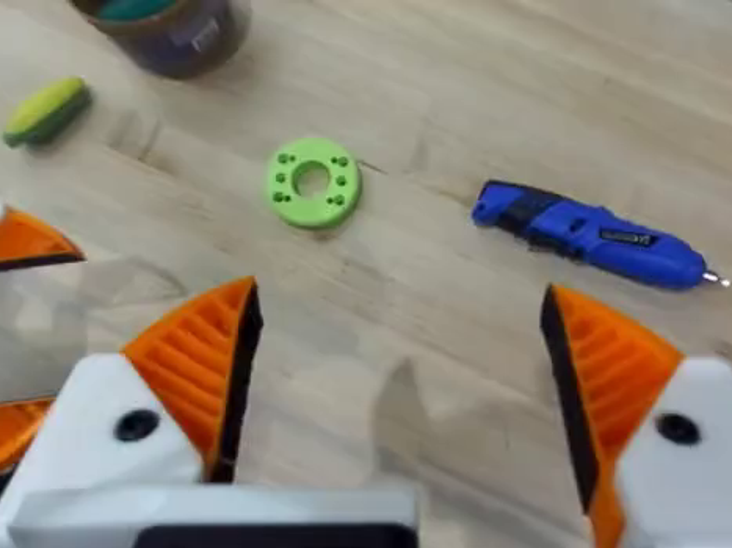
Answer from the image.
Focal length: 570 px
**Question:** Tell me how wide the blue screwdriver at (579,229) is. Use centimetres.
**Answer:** Just about 4.8 cm.

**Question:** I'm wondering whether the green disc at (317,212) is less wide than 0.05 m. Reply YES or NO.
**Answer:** NO.

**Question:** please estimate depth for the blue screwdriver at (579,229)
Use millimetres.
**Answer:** The blue screwdriver at (579,229) sits about 500 mm away.

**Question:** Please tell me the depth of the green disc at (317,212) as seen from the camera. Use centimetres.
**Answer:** Its depth is about 52.9 cm.

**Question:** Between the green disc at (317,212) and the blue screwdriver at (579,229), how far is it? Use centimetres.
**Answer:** About 23.5 cm.

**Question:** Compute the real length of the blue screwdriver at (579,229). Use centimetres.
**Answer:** That's around 23.0 cm.

